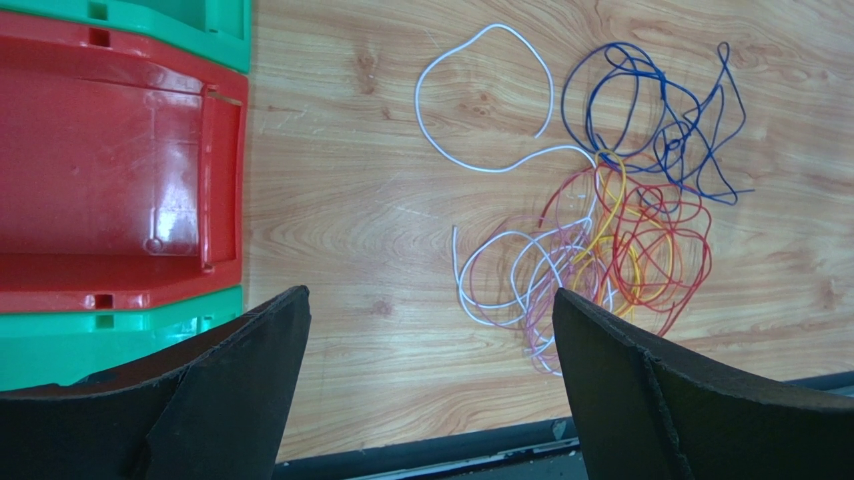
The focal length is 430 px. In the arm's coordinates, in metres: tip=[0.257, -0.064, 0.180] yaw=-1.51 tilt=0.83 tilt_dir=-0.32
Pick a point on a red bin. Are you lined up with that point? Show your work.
Red bin: pixel (110, 171)
Going straight down, the gripper lands at: (342, 242)
Offset right in the image ≈ -0.134 m
Offset up in the image ≈ 0.047 m
Image right, in the arm's axes = (cos(yaw), sin(yaw)) = (cos(-1.51), sin(-1.51)) = (0.061, -0.998)
Image up, in the arm's axes = (-sin(yaw), cos(yaw)) = (0.998, 0.061)
Move = offset right × image right + offset up × image up = -0.134 × (0.061, -0.998) + 0.047 × (0.998, 0.061) = (0.039, 0.137) m
Goal = tip + move = (0.257, -0.064) + (0.039, 0.137) = (0.296, 0.073) m
Length of the move = √(0.039² + 0.137²) = 0.142 m
Lined up (within 0.02 m)? 0.142 ≥ 0.02, so no
